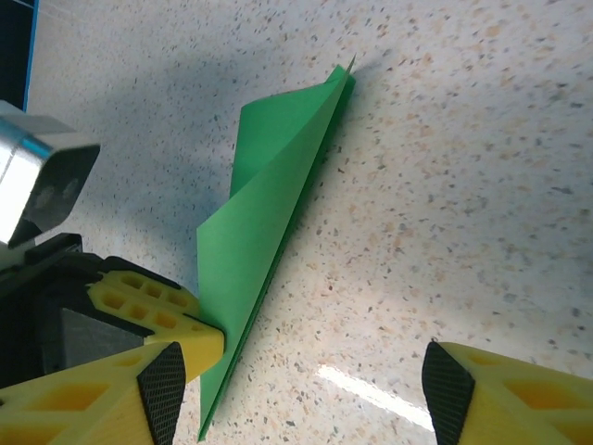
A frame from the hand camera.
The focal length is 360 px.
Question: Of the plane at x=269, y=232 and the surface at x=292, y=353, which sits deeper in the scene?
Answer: That's the surface at x=292, y=353.

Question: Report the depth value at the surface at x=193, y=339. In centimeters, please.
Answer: Around 15.7 cm.

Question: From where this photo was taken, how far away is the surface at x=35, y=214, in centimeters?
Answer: Its depth is about 13.8 cm.

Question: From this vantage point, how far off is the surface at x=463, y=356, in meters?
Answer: Close to 0.079 m.

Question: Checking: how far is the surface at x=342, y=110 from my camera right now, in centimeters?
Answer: The surface at x=342, y=110 sits about 17.1 cm away.

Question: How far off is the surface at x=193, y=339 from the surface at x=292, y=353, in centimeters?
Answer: Around 5.1 cm.

